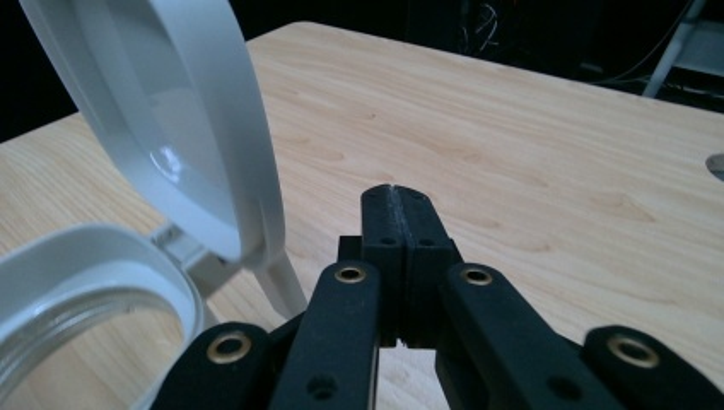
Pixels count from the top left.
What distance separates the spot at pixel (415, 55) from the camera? 17.7in
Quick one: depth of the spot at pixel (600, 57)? 60.4in
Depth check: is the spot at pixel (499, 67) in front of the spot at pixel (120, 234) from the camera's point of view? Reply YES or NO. NO
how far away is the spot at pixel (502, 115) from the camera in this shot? 13.5in
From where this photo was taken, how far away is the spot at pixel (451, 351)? 2.9in
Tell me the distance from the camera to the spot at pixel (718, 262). 8.5in
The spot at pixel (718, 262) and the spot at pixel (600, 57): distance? 65.6in
